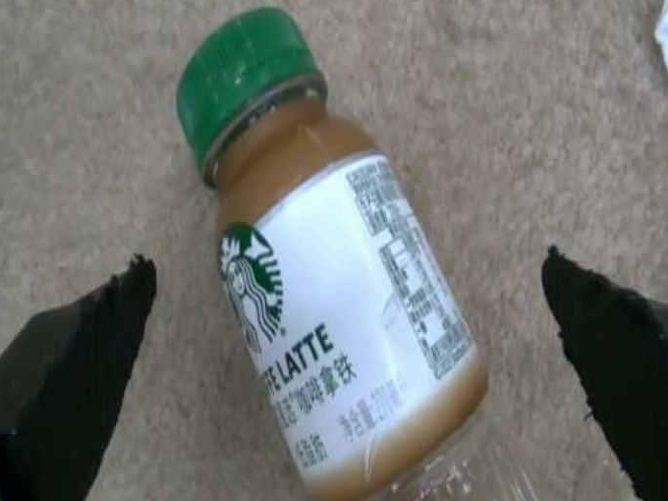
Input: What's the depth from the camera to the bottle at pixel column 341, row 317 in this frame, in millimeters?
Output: 104
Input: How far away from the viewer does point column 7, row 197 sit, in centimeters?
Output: 14.4
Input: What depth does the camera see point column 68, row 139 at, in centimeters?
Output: 15.2
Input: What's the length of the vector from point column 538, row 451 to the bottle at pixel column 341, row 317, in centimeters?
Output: 9.7
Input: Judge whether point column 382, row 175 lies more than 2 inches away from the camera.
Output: yep
